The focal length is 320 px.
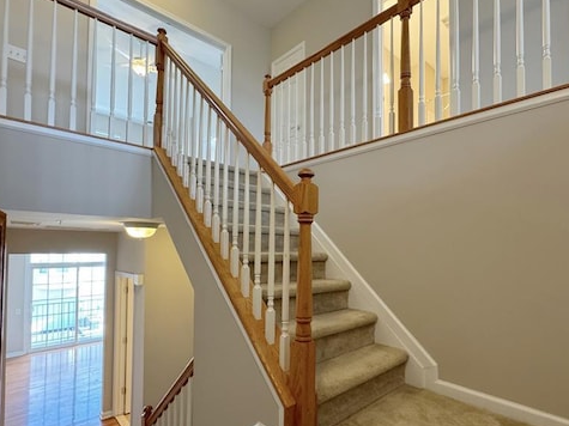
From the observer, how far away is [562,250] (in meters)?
1.34

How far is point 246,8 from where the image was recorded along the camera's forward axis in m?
4.55

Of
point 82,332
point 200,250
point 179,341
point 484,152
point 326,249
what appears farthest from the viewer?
point 82,332

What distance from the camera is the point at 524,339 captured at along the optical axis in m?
1.41

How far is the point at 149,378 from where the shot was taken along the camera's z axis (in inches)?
154

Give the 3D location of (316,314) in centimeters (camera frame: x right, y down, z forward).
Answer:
(22, 66, 201)

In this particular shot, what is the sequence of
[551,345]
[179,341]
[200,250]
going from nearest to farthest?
[551,345] → [200,250] → [179,341]

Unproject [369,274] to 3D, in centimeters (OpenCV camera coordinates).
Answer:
(59, 43, 212)

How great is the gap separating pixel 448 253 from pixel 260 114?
359 cm

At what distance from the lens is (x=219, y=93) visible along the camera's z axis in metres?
4.57

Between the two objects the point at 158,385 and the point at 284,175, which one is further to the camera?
the point at 158,385

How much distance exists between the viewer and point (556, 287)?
4.40 ft

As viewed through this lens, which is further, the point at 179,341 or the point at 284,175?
the point at 179,341

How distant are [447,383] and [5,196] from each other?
2.73 m

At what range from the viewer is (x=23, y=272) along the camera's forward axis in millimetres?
7383

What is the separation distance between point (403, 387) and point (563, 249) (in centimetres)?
112

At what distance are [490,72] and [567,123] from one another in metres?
1.27

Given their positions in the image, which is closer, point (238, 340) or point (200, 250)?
point (238, 340)

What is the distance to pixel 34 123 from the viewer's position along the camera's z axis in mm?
2099

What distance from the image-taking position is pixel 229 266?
175 cm

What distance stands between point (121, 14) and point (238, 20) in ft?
4.61

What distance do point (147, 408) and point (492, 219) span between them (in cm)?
335

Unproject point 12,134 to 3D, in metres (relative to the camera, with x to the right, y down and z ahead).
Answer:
(-1.55, -0.44, 2.04)
